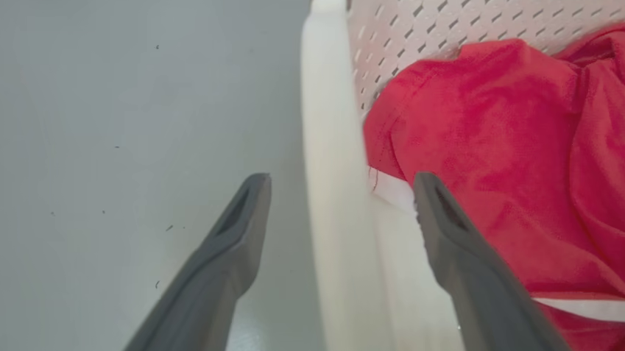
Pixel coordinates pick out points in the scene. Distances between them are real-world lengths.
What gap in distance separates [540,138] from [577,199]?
37 millimetres

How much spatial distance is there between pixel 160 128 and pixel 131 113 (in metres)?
0.024

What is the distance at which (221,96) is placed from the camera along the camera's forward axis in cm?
26.5

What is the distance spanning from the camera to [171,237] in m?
0.251

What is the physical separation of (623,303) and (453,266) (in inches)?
5.64

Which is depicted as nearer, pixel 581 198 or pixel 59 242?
pixel 581 198

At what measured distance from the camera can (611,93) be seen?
0.169 metres

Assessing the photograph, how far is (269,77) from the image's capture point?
263 millimetres

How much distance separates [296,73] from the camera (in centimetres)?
26.1

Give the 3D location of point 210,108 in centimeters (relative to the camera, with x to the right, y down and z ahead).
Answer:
(-7.2, -4.8, 26.4)

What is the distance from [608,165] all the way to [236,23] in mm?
256

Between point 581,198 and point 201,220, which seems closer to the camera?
point 581,198

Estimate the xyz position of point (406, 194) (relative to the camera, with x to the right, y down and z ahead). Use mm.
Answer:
(53, 11, 199)

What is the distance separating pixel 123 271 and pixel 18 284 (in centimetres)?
6.8

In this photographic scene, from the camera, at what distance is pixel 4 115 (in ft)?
0.879

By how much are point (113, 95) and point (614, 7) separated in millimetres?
321

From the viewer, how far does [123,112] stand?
0.872ft

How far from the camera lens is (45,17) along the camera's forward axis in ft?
0.916

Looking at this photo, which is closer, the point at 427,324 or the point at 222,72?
the point at 427,324

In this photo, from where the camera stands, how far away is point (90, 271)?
0.249 metres

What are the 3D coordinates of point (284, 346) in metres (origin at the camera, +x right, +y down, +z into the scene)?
(-0.017, 0.108, 0.237)
